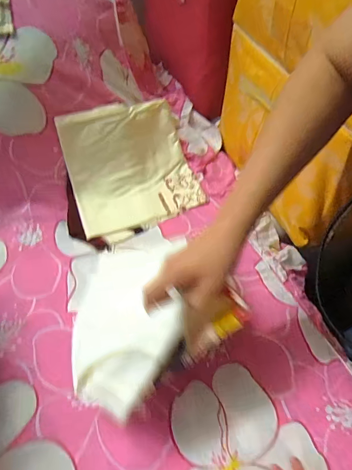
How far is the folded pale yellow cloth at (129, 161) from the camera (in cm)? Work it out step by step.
Opposite edges: (97, 107), (131, 235)
True span ≈ 26.9 cm
Apparent span = √((131 − 97)² + (235 − 107)²) = 132 px
Focal length ≈ 340 px
Distance from the camera = focal length × true span ÷ apparent span = 340 × 26.9 ÷ 132 = 69.3 cm
